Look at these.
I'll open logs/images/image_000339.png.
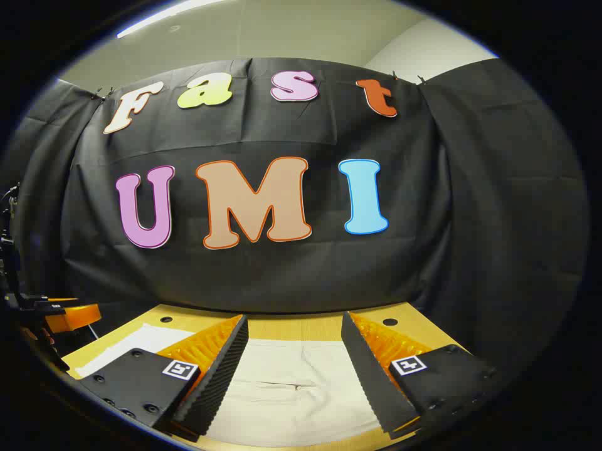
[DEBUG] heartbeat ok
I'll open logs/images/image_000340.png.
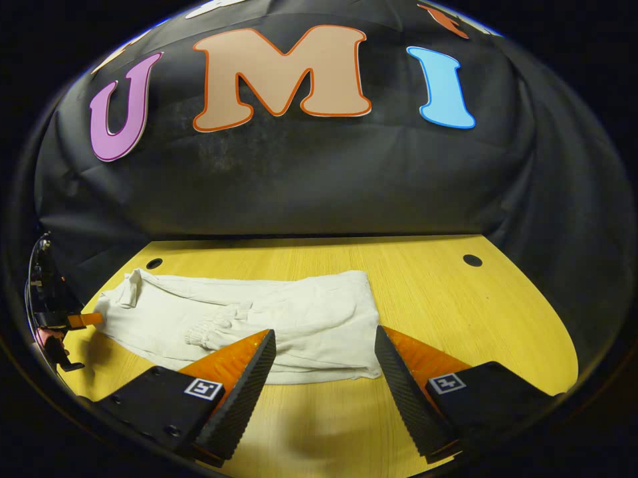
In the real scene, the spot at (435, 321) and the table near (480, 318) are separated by 99mm, point to point.
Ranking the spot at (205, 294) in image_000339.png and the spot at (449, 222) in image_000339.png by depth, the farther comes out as the spot at (449, 222) in image_000339.png.
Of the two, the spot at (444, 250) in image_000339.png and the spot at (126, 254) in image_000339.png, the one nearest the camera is the spot at (126, 254) in image_000339.png.
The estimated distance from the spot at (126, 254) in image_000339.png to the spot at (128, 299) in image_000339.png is 240mm.
